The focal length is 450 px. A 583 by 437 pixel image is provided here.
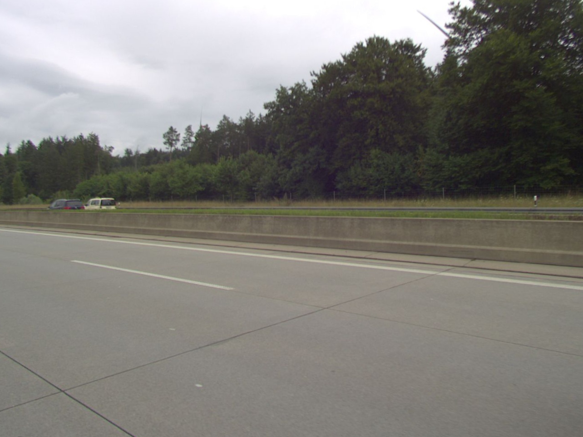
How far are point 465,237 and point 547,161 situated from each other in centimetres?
3779

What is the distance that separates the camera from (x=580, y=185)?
43.0 metres

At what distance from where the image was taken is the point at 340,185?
56.9 m

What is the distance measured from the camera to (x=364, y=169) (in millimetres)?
52843

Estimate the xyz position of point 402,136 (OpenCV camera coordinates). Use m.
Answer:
(13.50, -9.73, 54.67)

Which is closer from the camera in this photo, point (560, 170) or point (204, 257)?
point (204, 257)

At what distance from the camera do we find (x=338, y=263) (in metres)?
10.7

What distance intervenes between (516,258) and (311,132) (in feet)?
190

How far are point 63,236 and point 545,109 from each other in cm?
3744

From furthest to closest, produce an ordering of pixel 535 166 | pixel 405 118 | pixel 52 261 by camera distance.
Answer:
pixel 405 118 → pixel 535 166 → pixel 52 261

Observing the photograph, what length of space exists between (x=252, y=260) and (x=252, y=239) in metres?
4.07

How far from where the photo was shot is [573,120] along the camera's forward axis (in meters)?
40.8

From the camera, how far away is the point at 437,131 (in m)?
47.2

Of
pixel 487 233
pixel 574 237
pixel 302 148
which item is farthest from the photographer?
pixel 302 148

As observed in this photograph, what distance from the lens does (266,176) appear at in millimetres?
77265

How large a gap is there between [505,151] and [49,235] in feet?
124

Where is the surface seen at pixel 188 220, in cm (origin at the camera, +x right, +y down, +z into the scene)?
(-410, 8, 1799)

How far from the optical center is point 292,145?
6542 cm

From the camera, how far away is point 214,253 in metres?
13.0

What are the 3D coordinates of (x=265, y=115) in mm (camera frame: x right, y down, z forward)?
(-3833, -14896, 67060)

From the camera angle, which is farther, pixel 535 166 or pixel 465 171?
pixel 465 171

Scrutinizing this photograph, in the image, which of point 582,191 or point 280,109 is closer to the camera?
point 582,191

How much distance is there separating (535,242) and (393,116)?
48.1 metres
